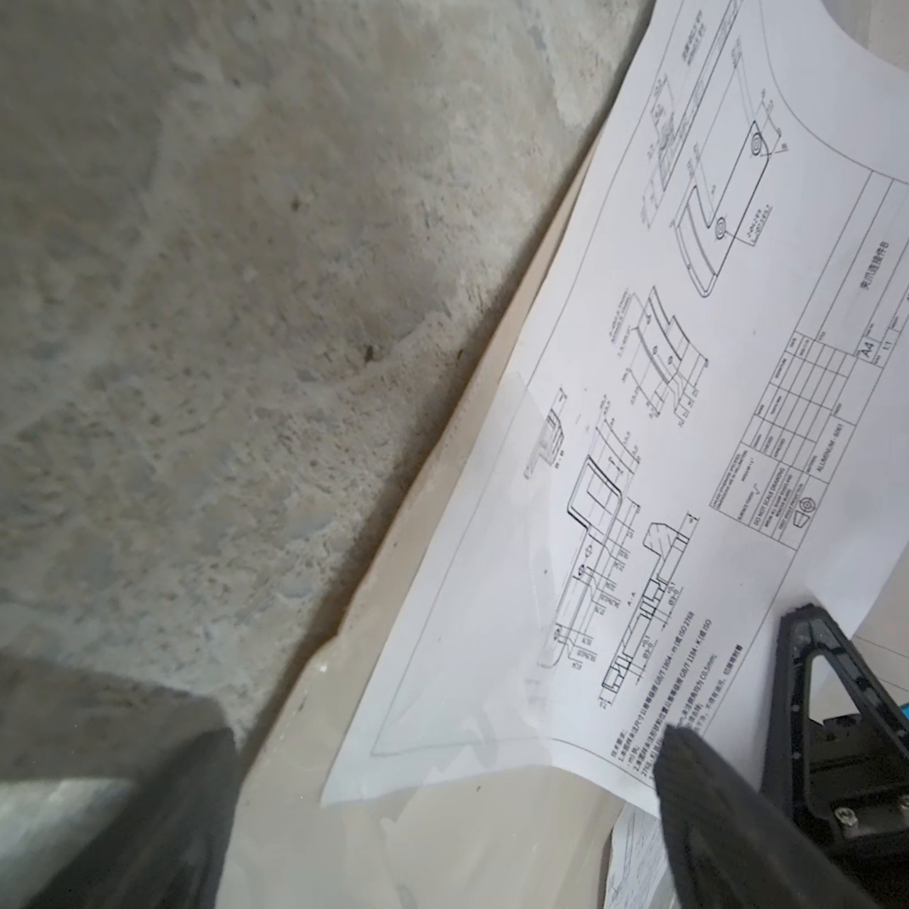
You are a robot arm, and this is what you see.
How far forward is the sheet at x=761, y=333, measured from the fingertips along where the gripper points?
15.0 centimetres
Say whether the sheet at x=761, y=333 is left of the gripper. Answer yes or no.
No
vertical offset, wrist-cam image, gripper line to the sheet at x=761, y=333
2.0 centimetres up
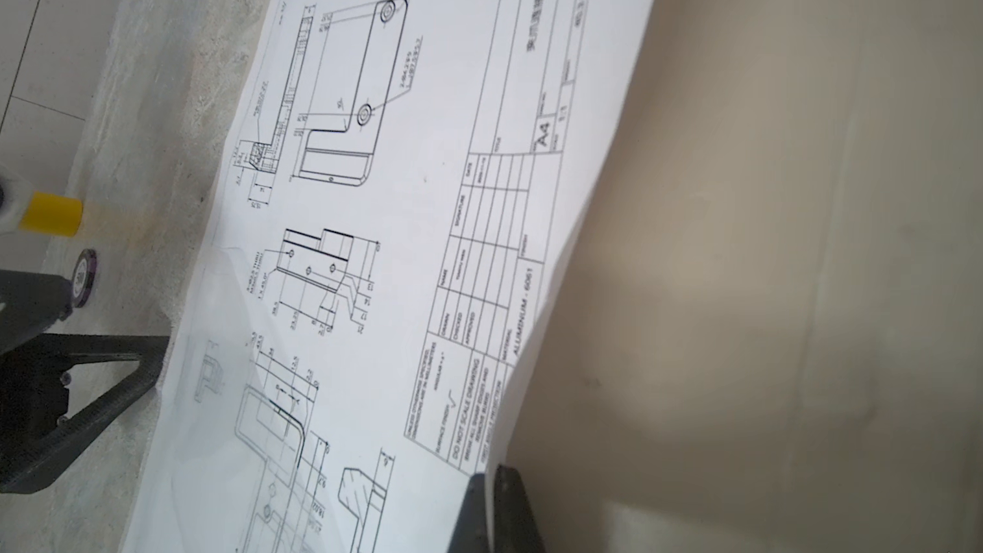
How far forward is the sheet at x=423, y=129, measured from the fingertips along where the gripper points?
7.5 centimetres
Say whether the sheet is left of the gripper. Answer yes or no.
Yes
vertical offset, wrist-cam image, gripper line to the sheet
5.5 centimetres up
